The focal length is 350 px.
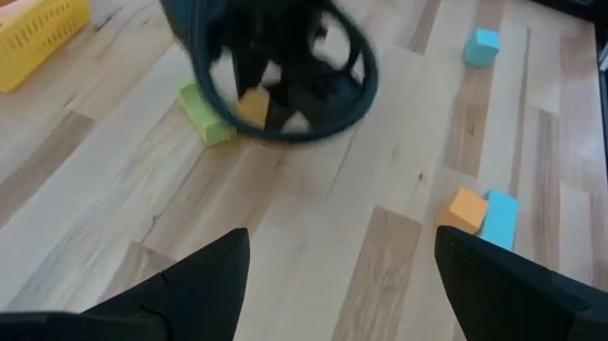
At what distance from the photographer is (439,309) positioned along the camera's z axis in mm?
280

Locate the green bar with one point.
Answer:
[205, 112]

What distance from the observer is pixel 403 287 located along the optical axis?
0.286 metres

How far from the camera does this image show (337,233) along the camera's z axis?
30.3 centimetres

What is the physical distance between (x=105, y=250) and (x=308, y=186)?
172mm

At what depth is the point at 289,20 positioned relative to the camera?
24.1cm

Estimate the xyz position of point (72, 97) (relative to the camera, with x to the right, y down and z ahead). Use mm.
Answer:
(-221, -70, 340)

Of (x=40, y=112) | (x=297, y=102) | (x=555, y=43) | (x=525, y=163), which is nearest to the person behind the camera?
(x=297, y=102)

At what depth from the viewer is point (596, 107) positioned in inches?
17.14

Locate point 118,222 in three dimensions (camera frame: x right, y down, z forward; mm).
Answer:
(-149, 42, 284)

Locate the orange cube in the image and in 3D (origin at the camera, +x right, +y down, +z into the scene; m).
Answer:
(249, 107), at (-0.050, -0.058, 0.326)

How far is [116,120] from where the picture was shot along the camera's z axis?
33.4 centimetres

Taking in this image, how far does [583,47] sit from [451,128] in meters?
0.294

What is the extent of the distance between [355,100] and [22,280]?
0.883 feet

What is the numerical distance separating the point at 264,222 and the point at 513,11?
49.6 cm

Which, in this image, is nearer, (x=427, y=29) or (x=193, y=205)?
(x=193, y=205)

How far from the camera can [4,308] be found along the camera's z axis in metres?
0.242

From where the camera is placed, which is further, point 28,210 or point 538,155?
point 538,155

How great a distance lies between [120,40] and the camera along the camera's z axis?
38.7cm
